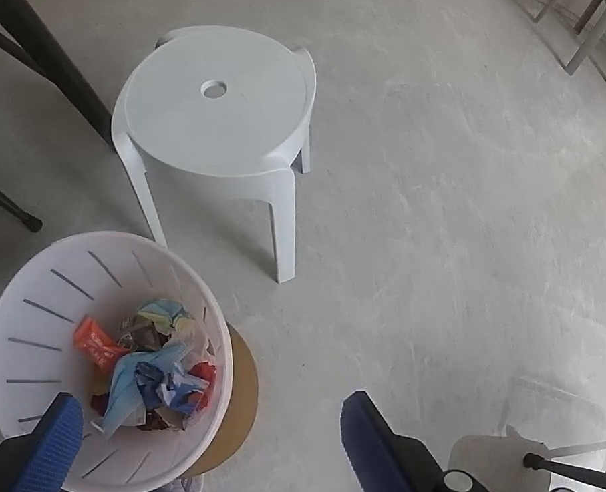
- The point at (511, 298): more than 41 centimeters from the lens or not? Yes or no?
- Yes
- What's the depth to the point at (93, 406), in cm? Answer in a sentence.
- Along the camera's viewing axis, the point at (93, 406) is 44.3 centimeters out.
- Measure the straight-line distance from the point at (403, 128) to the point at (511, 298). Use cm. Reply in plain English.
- Straight-line distance, the point at (403, 128) to the point at (511, 298): 50.8 centimeters.
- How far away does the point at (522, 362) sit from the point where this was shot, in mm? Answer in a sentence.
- The camera is separated from the point at (522, 362) by 886 millimeters.
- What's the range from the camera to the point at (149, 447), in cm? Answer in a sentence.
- The point at (149, 447) sits 41.0 centimeters from the camera.
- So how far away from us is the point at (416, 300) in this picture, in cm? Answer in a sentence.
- The estimated depth of the point at (416, 300) from the camera is 90.6 centimeters.
